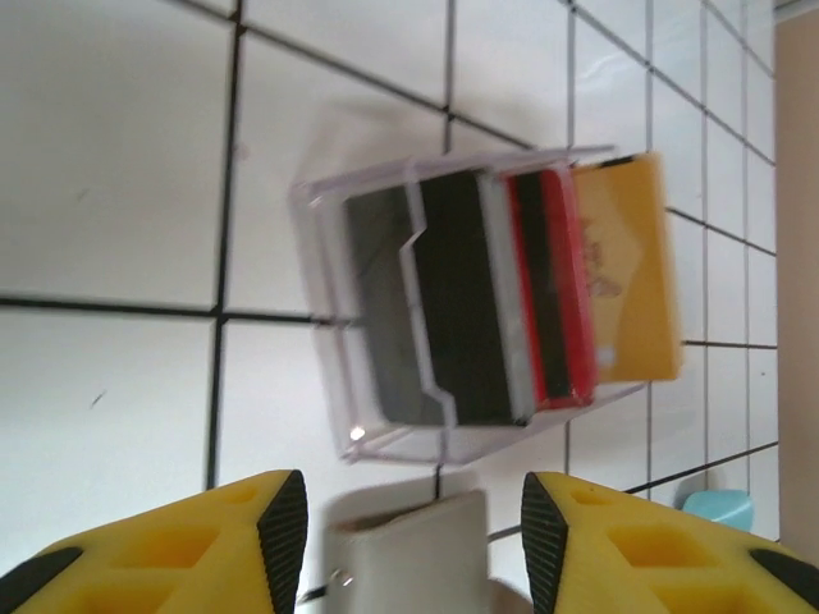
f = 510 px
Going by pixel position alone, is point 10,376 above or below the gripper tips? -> above
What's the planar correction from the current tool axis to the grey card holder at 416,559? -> 0.2cm to the right, 11.5cm down
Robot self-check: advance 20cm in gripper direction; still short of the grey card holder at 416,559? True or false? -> false
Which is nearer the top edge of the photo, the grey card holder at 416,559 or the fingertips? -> the fingertips
